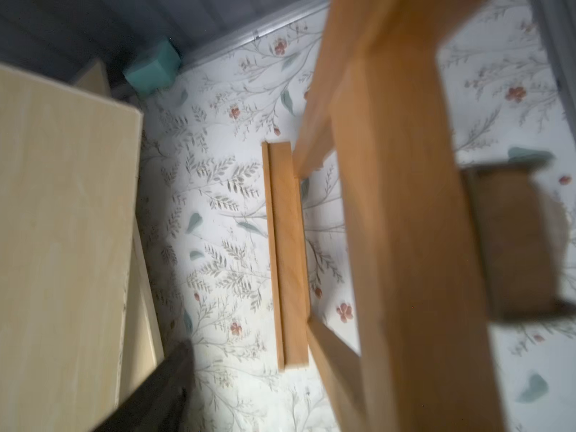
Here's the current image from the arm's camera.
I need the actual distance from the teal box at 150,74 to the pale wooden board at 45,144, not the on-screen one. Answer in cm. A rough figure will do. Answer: Approximately 20 centimeters
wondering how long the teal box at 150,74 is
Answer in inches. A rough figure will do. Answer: Approximately 3 inches
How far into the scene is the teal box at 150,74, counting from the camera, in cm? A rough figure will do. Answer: Approximately 33 centimeters
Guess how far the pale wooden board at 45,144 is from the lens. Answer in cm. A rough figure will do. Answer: Approximately 17 centimeters
